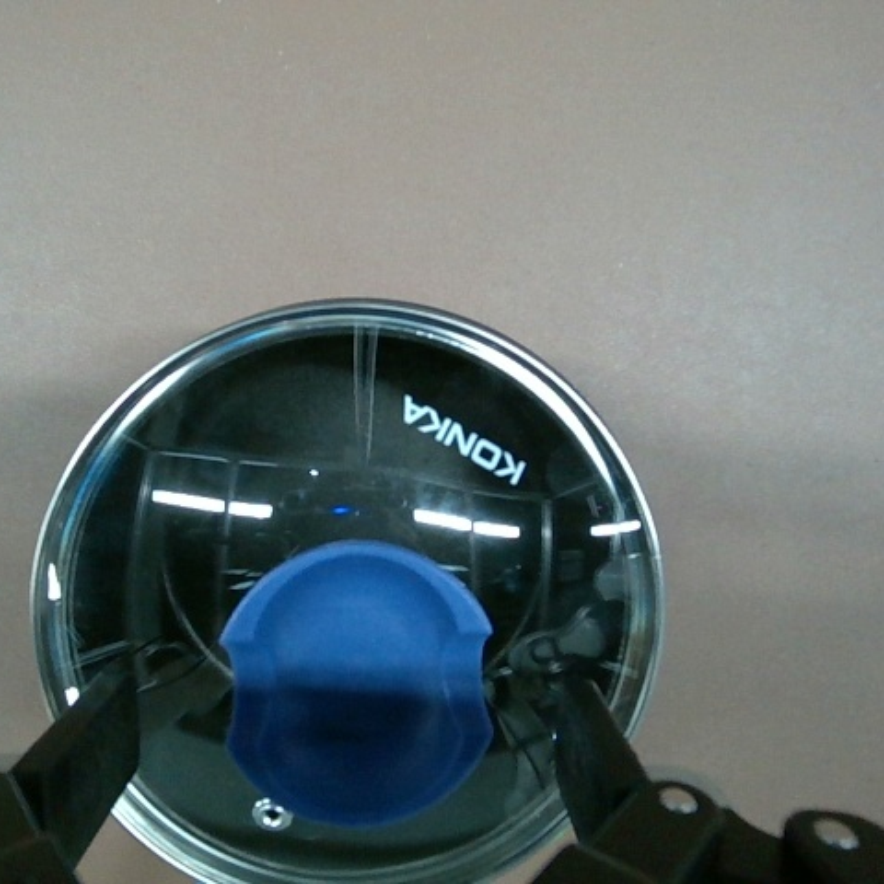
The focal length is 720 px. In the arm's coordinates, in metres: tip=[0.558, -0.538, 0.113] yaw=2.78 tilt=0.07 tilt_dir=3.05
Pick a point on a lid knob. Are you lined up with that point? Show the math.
Lid knob: pixel (358, 684)
Spot straight below the gripper: (347, 719)
Offset right in the picture ~ 0.002 m
Offset up in the picture ~ 0.015 m
Picture right, in the arm's axes = (cos(yaw), sin(yaw)) = (cos(2.78), sin(2.78)) = (-0.935, 0.354)
Picture up, in the arm's axes = (-sin(yaw), cos(yaw)) = (-0.354, -0.935)
Move = offset right * picture right + offset up * picture up = 0.002 * (-0.935, 0.354) + 0.015 * (-0.354, -0.935) = (-0.007, -0.013) m
Goal = tip + move = (0.558, -0.538) + (-0.007, -0.013) = (0.551, -0.551) m
Length of the move = sqrt((-0.007)**2 + (-0.013)**2) = 0.015 m
Lined up (within 0.02 m)? 0.015 < 0.02, so yes
